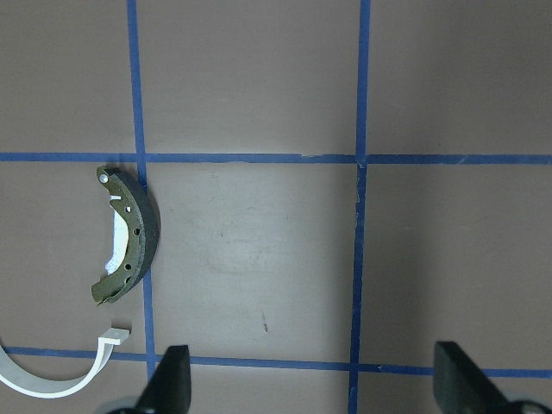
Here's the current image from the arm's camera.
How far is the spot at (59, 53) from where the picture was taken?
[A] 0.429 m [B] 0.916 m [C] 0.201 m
[A] 0.429 m
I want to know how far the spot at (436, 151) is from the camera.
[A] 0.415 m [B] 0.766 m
[A] 0.415 m
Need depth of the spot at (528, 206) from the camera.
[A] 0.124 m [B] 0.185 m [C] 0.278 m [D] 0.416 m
[D] 0.416 m
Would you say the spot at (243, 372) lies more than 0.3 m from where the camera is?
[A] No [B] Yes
[B] Yes
